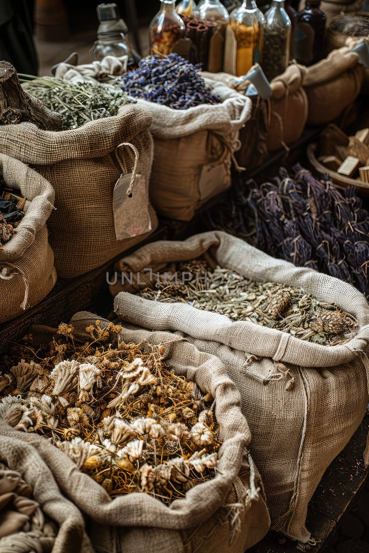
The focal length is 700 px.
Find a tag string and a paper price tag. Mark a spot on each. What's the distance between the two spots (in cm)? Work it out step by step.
Tag string: at (124, 163), depth ≈ 113.5 cm
Paper price tag: at (131, 207), depth ≈ 116.1 cm
Offset in the image plane ≈ 6.9 cm
Depth offset = 116.1 - 113.5 = 2.6 cm
Straight-line distance = sqrt(offset in the image plane^2 + depth offset^2) = sqrt(6.9^2 + 2.6^2) = 7.4 cm
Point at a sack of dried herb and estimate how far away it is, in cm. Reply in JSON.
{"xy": [194, 150], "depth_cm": 125.0}
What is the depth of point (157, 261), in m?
1.246
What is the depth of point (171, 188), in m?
1.293
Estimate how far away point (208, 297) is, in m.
1.201
